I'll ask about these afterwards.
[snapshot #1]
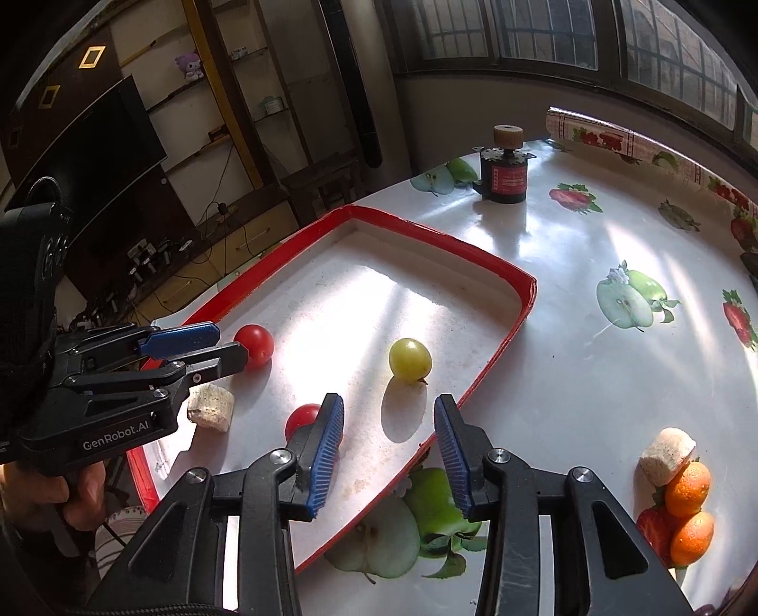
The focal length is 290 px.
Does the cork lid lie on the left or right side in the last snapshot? right
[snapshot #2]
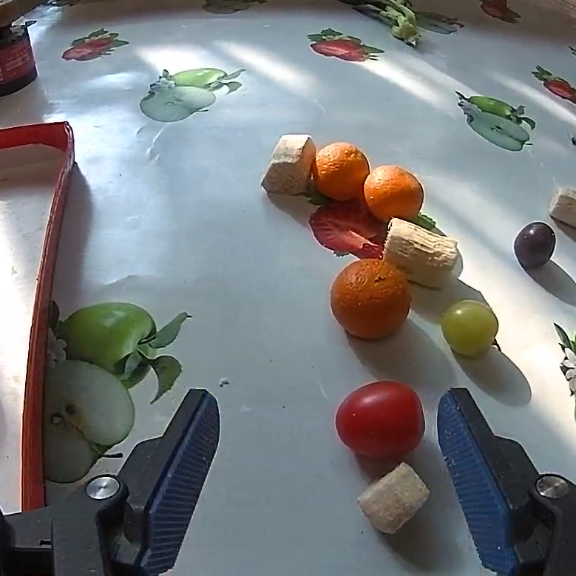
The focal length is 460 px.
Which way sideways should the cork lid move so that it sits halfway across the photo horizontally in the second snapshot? right
